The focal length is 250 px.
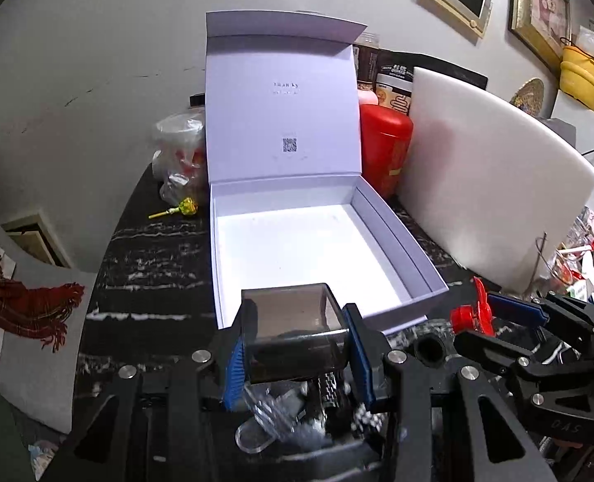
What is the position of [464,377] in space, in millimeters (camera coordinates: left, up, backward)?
(-55, -45, -60)

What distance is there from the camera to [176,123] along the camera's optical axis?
290mm

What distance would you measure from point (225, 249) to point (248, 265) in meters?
0.041

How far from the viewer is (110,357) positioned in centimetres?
18.8

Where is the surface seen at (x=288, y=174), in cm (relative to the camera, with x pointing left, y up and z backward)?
(1.2, 9.2, -34.3)

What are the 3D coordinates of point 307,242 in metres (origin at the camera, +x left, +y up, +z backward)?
(-0.014, -0.001, -0.334)

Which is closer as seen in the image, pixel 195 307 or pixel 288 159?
pixel 195 307

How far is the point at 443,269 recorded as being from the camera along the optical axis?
0.326 metres

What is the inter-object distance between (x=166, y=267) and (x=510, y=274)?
0.482 m

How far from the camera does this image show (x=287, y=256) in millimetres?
313

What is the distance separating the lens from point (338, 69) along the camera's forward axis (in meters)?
0.317

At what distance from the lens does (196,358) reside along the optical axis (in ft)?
0.243

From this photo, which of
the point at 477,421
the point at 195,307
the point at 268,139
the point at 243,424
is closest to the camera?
the point at 477,421

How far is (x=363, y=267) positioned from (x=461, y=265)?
17.2cm

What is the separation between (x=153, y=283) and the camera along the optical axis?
0.864 ft

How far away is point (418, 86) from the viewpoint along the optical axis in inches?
12.29

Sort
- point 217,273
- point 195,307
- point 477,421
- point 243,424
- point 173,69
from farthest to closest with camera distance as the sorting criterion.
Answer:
1. point 173,69
2. point 195,307
3. point 217,273
4. point 243,424
5. point 477,421

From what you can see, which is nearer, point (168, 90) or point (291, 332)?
point (291, 332)

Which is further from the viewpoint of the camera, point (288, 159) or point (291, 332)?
point (288, 159)

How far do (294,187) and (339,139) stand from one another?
3.87 inches

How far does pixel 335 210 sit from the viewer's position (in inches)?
15.40

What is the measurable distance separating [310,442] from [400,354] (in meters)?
0.158

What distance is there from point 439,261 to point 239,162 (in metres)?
0.321
